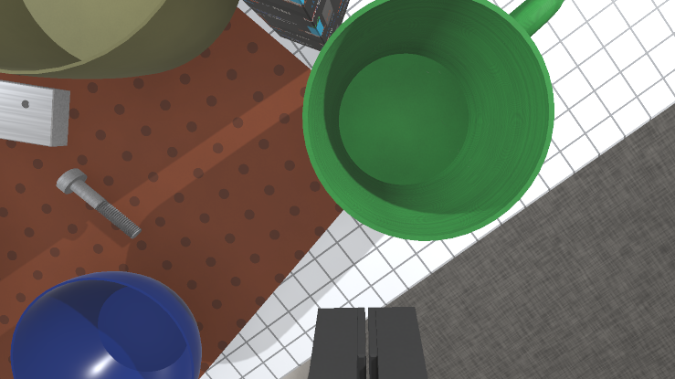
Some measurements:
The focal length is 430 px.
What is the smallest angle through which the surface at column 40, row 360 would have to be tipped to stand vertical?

16 degrees

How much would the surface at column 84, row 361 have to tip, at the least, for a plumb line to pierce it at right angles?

53 degrees

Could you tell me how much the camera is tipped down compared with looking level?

80 degrees

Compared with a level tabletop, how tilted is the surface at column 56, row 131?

88 degrees

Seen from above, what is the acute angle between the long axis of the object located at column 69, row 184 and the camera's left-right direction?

41 degrees

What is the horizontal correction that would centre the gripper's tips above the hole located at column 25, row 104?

21 centimeters

